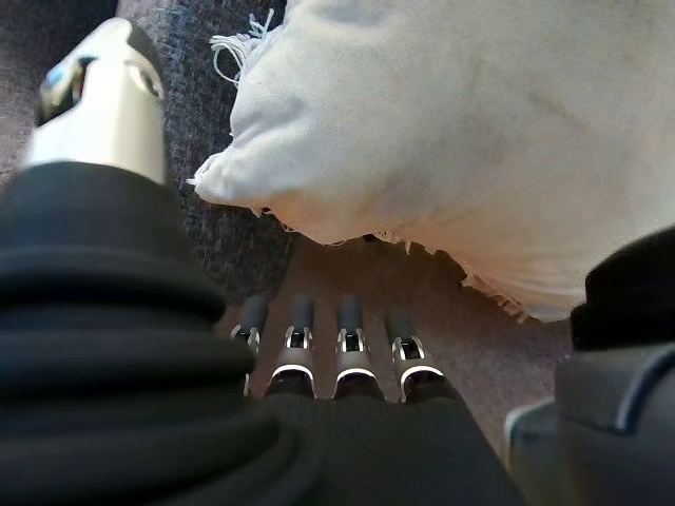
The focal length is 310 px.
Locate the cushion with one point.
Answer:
(475, 138)

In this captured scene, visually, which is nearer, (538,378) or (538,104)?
(538,104)

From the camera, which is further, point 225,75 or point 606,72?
point 225,75

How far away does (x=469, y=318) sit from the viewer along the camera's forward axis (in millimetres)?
339

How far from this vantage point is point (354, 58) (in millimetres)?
154

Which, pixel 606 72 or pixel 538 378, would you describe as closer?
pixel 606 72

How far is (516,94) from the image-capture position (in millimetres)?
160

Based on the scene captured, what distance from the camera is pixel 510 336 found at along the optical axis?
0.31m

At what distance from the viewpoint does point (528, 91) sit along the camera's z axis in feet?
0.52

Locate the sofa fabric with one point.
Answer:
[212,127]

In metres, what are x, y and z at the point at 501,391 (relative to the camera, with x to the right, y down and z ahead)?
(0.189, 0.132, 0.310)

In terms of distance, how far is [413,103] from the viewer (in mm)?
160

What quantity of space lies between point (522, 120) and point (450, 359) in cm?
26.1

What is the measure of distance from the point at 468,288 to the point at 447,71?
0.821 ft

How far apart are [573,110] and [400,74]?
97 millimetres

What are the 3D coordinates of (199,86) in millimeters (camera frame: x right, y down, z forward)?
(-84, -130, 237)

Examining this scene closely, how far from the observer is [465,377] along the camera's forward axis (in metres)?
0.33

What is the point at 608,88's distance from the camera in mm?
159

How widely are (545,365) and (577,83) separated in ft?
0.80
